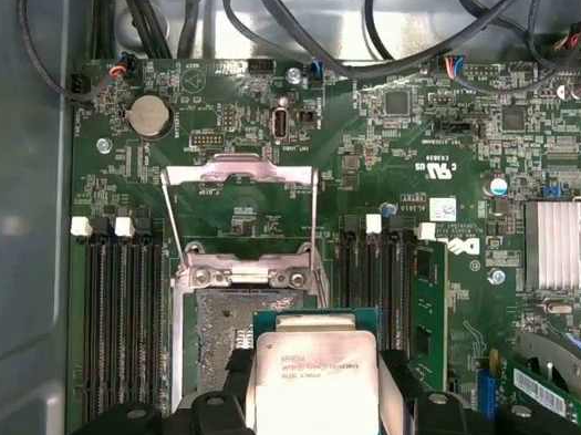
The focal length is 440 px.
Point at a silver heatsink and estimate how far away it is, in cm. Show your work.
Pixel: (576, 240)
Edge pixels: (578, 202), (578, 288)
Size in pixels = 288 - 202 = 86 px
Physical size ≈ 4.1 cm
Distance = focal length × physical size / size in pixels = 440 × 4.1 / 86 = 21.0 cm
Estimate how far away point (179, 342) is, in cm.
21.3
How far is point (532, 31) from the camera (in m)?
0.212
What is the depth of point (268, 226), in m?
0.217
